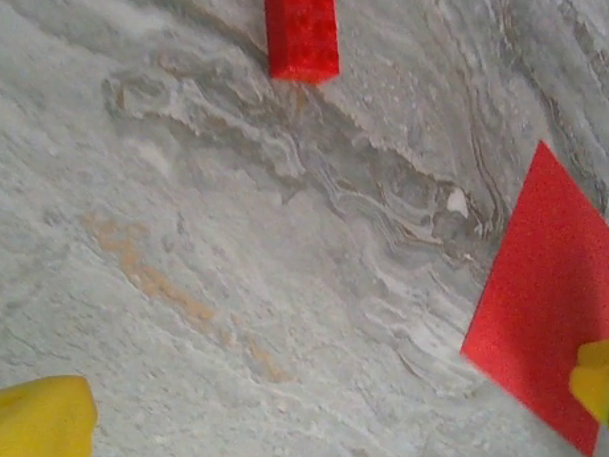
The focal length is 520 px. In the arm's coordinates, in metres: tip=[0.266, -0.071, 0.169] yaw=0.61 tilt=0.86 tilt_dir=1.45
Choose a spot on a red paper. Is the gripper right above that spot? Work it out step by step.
Red paper: at (556, 293)
Spot straight below the gripper: (123, 338)
Offset right in the image ≈ 0.329 m
Offset up in the image ≈ 0.018 m
Image right, in the arm's axes = (cos(yaw), sin(yaw)) = (cos(0.61), sin(0.61)) = (0.820, 0.573)
Image up, in the arm's axes = (-sin(yaw), cos(yaw)) = (-0.573, 0.820)
Move = offset right × image right + offset up × image up = 0.329 × (0.820, 0.573) + 0.018 × (-0.573, 0.820) = (0.259, 0.203) m
Goal = tip + move = (0.266, -0.071) + (0.259, 0.203) = (0.525, 0.132) m
Distance to move = √(0.259² + 0.203²) = 0.329 m
Lined up (within 0.02 m)? 0.329 ≥ 0.02, so no
